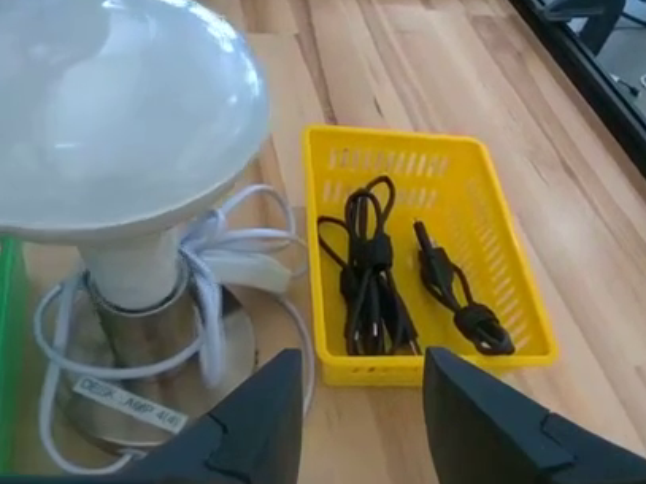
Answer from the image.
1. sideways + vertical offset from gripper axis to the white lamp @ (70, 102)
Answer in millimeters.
left: 67, then up: 53
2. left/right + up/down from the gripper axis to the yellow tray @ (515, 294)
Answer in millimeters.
right: 90, then down: 43
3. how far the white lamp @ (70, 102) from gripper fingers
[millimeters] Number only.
89
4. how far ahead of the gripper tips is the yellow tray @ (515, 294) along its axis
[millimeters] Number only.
148
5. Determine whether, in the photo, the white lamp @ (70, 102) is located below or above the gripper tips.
above
